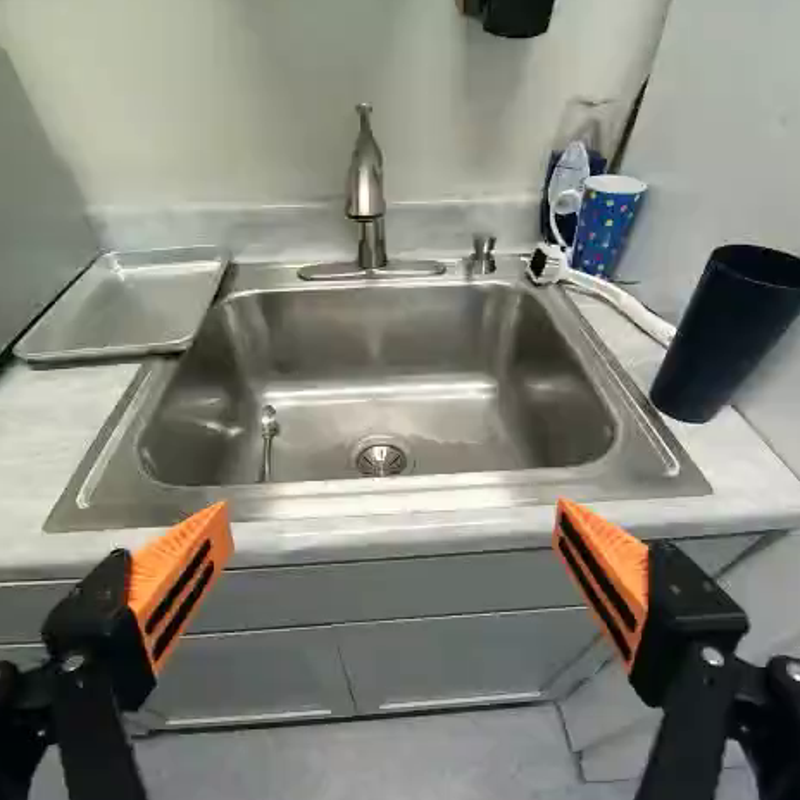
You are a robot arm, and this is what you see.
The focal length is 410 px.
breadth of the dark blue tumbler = 8.2cm
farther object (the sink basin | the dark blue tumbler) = the sink basin
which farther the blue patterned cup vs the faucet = the blue patterned cup
